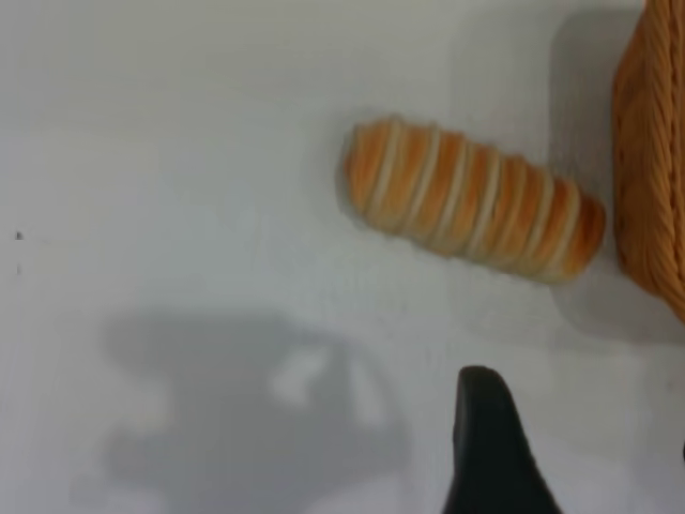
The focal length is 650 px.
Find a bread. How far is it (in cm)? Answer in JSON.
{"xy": [441, 190], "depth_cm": 30.1}
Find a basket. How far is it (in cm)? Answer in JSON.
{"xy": [648, 85], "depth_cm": 30.8}
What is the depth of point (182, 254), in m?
0.318
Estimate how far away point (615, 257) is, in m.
0.362
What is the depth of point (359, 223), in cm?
33.7
